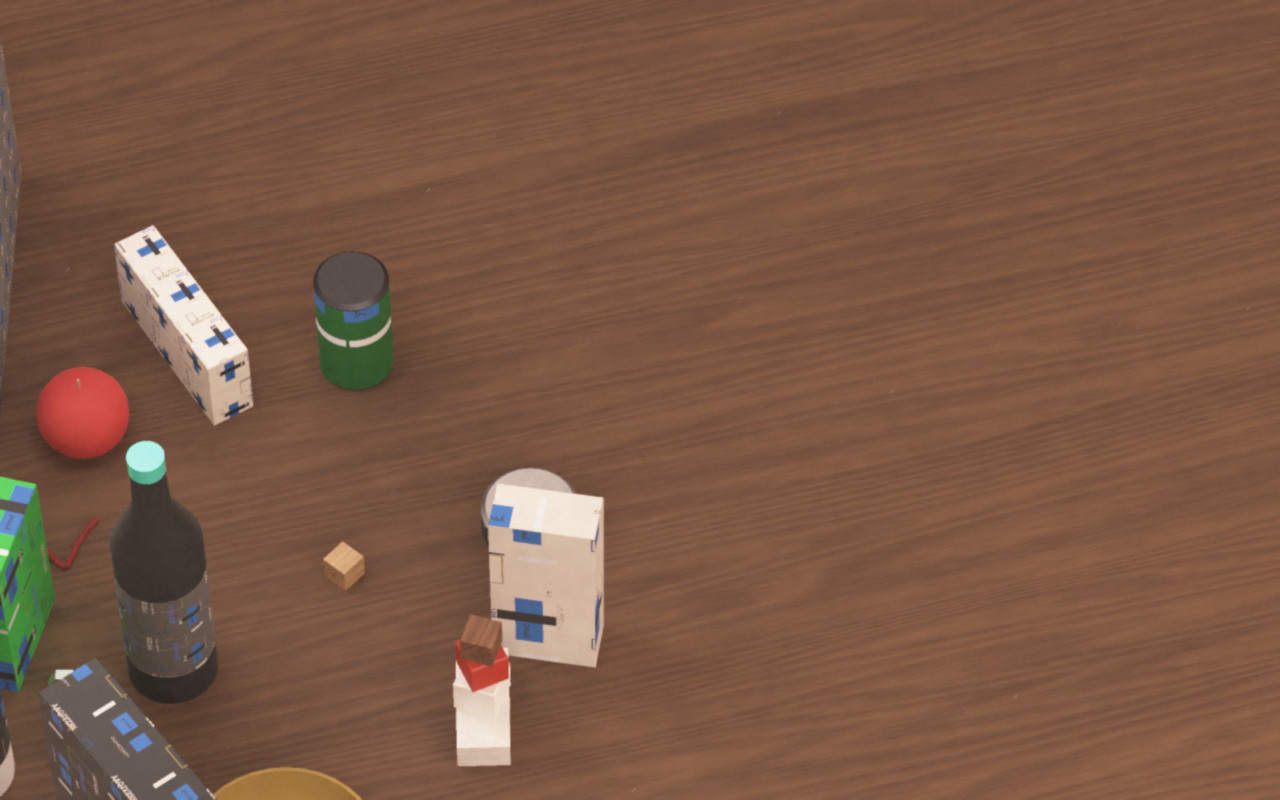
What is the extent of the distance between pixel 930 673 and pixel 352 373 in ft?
1.90

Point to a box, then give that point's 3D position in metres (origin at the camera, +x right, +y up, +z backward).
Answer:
(547, 573), at (-0.076, -0.143, -3.889)

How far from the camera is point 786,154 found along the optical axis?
14.206 ft

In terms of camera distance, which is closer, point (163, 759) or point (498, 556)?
point (163, 759)

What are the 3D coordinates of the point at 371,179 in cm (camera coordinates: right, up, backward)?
(-24.6, 20.2, -431.0)

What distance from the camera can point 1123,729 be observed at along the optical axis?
12.977 feet

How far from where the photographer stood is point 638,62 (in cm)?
439.6

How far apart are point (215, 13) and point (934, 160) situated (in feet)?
2.27

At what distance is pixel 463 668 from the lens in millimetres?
3895

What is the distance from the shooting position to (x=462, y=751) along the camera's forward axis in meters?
3.91

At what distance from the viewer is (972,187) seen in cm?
430.8

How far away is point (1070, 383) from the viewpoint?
13.693 feet

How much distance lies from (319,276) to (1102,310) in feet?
2.32

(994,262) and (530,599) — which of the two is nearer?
(530,599)

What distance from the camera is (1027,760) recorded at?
3.94 metres

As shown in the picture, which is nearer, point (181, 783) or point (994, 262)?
point (181, 783)

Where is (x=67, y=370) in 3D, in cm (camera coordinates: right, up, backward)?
(-49.8, 2.6, -409.7)

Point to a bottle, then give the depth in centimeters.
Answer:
(162, 586), 382.7 centimeters

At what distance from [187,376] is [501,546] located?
1.377ft
